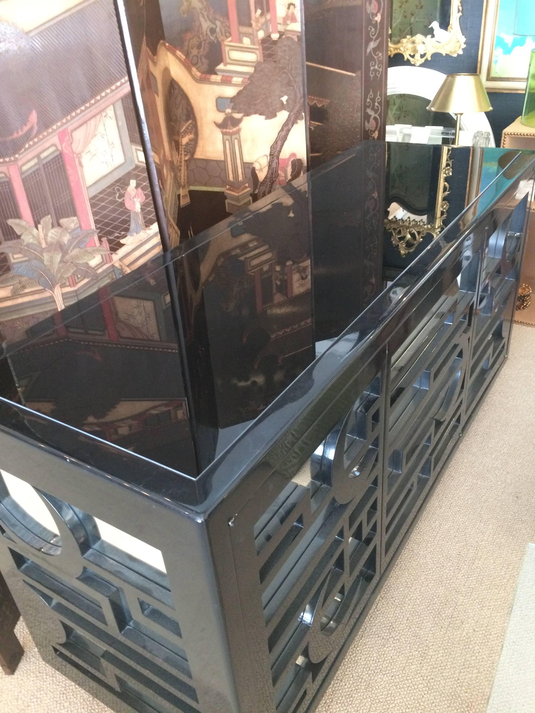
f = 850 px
* **breadth of the brass table lamp:** 0.25 m
* **farther from lens, the geometric fretwork panel located at (425, 408) or the brass table lamp:** The brass table lamp
* **the geometric fretwork panel located at (425, 408) len:** 0.86 m
